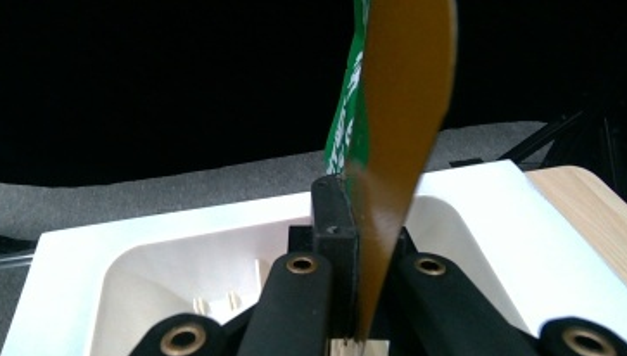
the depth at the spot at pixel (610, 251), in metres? Somewhere near 0.393 metres.
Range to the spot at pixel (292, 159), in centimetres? The depth is 125.7 centimetres.
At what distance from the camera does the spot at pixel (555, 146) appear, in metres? I'd say 1.372 metres.
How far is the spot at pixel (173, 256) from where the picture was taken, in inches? It's about 9.9 inches away.
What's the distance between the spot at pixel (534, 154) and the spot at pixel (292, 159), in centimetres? Around 92.8 centimetres.
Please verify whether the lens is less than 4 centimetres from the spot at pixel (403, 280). Nope.
